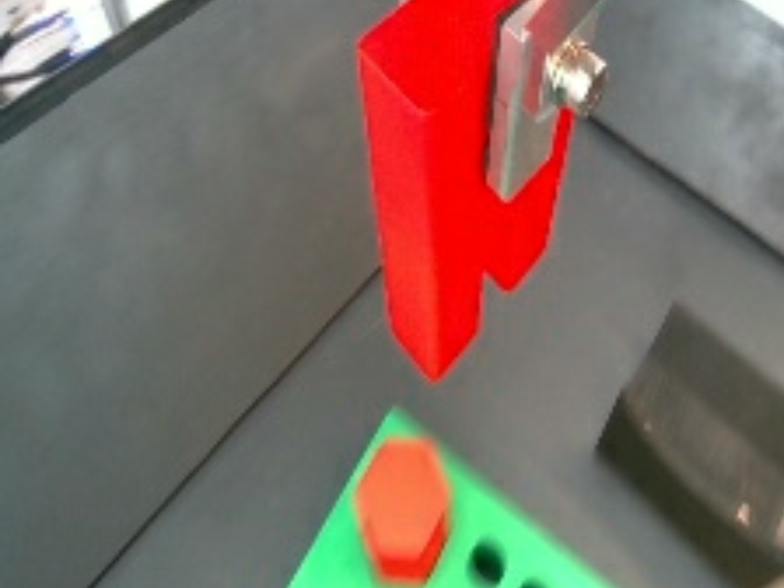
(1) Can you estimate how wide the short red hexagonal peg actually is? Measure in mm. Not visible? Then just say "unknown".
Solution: Close to 47 millimetres.
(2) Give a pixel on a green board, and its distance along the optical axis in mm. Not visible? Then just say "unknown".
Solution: <334, 579>, 324 millimetres
